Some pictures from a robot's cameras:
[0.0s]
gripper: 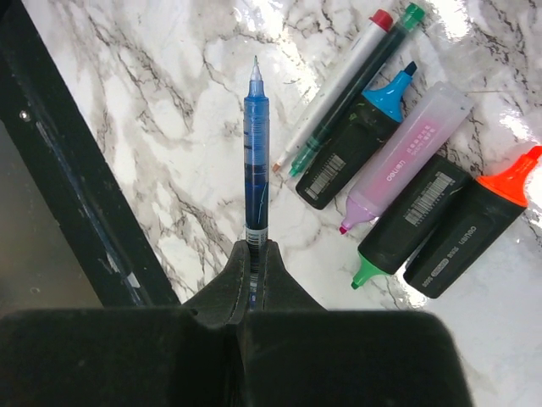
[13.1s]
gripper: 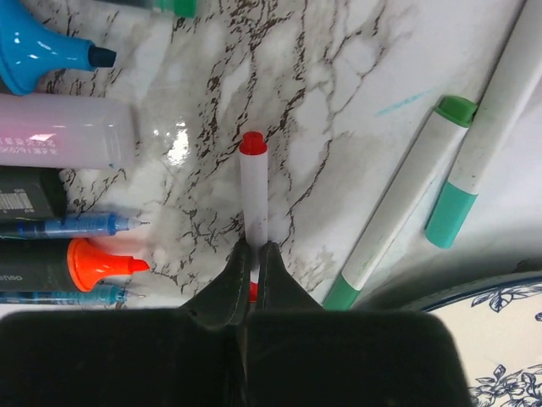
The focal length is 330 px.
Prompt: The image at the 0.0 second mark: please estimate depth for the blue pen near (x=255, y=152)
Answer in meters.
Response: Approximately 0.123 m

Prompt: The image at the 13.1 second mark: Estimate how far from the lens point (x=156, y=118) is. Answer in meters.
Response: Approximately 0.112 m

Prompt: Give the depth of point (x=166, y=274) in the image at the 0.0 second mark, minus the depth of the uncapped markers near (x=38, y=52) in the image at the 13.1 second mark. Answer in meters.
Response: 0.233 m

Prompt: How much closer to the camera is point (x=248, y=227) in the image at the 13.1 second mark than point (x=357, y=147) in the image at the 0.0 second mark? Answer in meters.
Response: 0.055 m

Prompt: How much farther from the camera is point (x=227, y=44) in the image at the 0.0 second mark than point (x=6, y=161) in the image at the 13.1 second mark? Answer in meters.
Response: 0.119 m

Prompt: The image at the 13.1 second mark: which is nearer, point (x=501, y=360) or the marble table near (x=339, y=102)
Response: The marble table near (x=339, y=102)

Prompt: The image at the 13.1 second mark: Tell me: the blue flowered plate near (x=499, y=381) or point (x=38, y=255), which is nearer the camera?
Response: Point (x=38, y=255)

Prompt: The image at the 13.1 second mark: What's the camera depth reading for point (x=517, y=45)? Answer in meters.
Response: Approximately 0.101 m

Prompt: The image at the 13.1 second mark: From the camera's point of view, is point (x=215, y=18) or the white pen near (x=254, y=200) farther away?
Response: The white pen near (x=254, y=200)

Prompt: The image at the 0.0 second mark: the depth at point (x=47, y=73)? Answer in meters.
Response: Approximately 0.313 m

